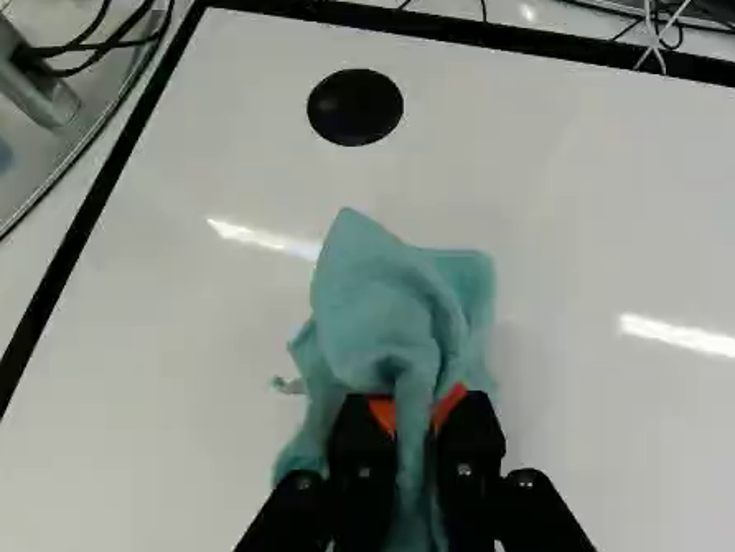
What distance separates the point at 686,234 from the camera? 301 millimetres, roughly.
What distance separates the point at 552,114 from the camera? 359 millimetres, roughly.
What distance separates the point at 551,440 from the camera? 257 millimetres, roughly.
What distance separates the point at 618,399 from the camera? 261 millimetres, roughly.
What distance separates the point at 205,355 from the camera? 310 millimetres, roughly.
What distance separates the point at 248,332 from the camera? 314 millimetres, roughly.
